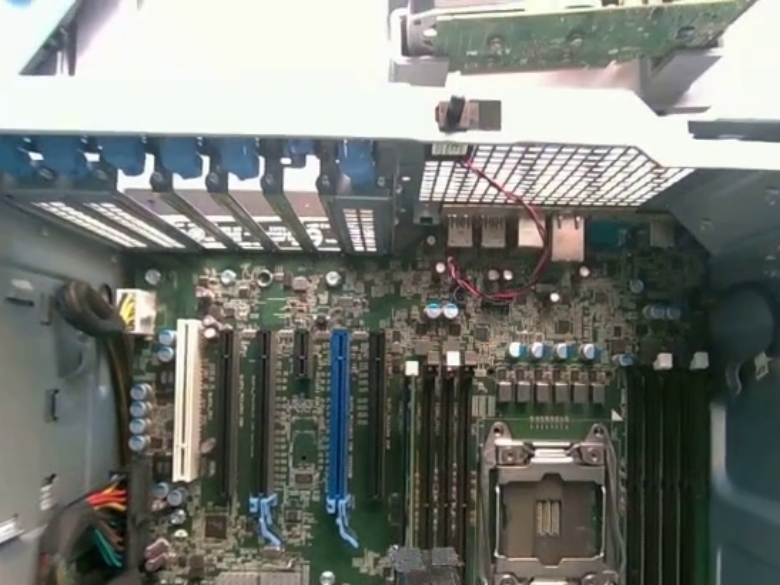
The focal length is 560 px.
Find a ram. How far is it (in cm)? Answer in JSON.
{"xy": [578, 32], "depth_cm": 28.0}
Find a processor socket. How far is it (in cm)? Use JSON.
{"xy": [541, 514], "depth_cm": 31.3}
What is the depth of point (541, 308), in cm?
31.9
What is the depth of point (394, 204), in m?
0.219
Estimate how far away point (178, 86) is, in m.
0.168
